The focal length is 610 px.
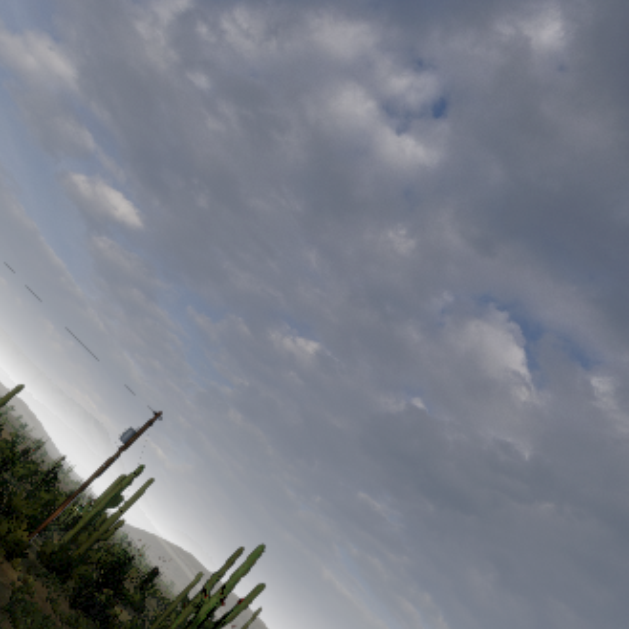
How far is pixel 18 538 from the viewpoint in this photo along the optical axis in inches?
862

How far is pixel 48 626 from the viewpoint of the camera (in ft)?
65.1

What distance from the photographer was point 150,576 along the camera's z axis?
7166cm

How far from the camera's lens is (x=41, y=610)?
66.9 ft

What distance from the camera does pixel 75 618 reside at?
79.5 ft
